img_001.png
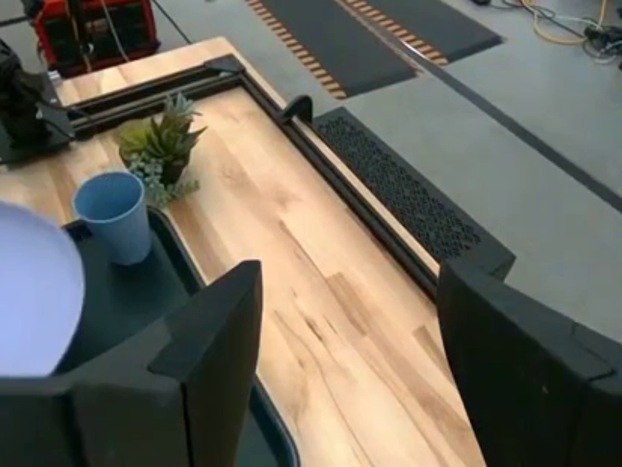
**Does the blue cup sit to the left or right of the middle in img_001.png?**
left

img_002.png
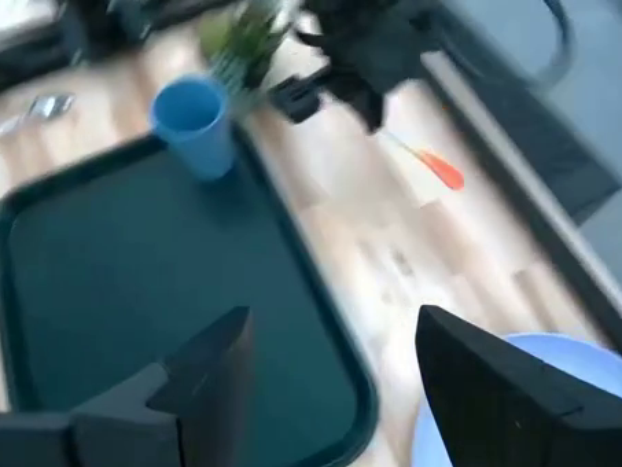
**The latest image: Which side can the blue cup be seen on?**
left

